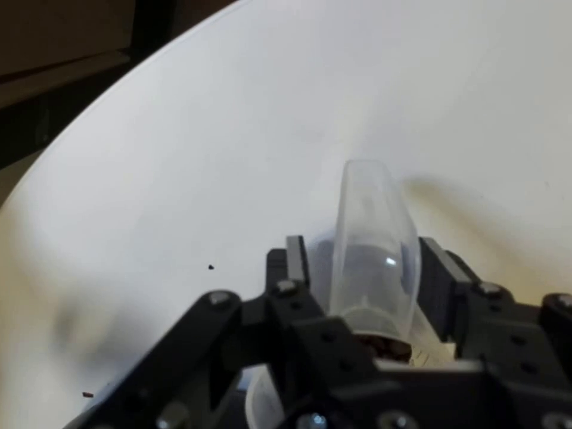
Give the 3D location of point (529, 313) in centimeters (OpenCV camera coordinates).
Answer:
(6.7, 2.7, 12.1)

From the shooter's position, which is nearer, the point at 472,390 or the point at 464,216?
the point at 472,390

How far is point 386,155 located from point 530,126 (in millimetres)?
66

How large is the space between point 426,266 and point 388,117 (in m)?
0.088

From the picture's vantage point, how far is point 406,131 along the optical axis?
212 millimetres

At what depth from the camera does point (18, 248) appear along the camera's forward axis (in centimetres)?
25.9

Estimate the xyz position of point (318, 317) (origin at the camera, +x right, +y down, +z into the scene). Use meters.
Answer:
(0.008, 0.026, 0.108)

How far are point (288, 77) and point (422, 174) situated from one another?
0.082 m

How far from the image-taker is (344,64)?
0.203 metres

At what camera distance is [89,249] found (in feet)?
0.838

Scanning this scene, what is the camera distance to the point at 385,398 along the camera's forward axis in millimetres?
78

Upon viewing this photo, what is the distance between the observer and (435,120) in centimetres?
20.9

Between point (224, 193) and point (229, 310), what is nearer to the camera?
point (229, 310)

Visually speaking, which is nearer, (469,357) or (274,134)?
(469,357)

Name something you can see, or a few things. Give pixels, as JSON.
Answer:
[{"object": "clear handle", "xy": [372, 220]}]

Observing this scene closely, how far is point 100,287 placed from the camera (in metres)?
0.266

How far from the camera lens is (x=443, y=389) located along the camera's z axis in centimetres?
9.1

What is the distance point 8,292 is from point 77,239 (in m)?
0.067
